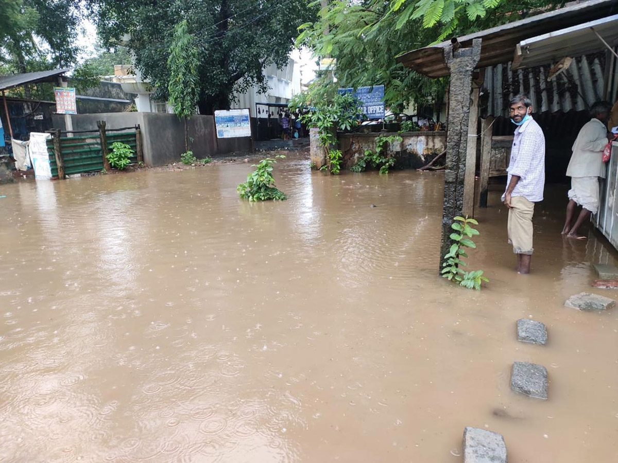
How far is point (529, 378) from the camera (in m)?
2.934
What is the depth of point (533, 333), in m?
3.527
